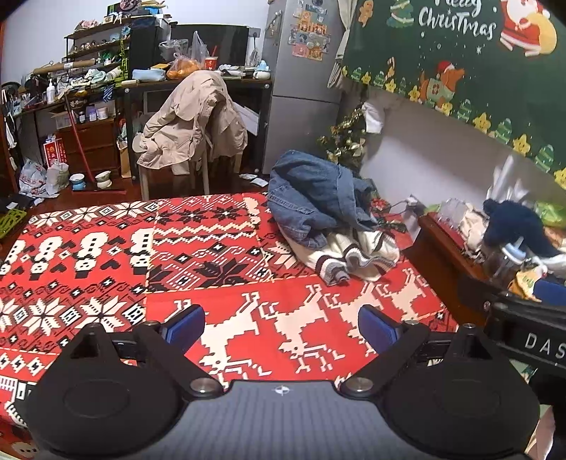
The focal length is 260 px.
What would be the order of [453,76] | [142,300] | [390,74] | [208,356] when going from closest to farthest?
[208,356], [142,300], [453,76], [390,74]

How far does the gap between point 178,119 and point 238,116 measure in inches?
13.22

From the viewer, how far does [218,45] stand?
154.6 cm

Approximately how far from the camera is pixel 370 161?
1586 mm

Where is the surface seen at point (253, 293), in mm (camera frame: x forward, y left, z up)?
(445, 51, -79)

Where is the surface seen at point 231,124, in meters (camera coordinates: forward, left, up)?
(1.261, 0.272, 0.649)

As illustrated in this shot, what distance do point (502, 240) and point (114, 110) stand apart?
226.1cm

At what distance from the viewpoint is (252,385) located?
6.0cm

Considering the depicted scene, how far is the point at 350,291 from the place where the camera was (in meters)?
0.474

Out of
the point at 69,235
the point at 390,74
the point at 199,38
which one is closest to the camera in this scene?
the point at 69,235

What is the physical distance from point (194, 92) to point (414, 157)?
3.809 feet

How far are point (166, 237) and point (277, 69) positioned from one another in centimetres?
145.6

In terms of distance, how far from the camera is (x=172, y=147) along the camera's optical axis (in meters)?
1.108

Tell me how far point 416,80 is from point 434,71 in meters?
0.110

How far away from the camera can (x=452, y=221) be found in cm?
71.9

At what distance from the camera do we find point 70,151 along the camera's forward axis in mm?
1420

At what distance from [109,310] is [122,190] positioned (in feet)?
5.246

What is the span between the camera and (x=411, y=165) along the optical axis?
1262 mm

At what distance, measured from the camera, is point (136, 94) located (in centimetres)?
147.0

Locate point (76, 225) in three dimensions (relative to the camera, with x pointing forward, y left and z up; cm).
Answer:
(50.5, 51.3, 5.4)

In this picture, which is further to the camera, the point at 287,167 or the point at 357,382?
the point at 287,167

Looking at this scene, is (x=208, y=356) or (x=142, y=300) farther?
(x=142, y=300)

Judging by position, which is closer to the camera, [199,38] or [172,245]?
[172,245]
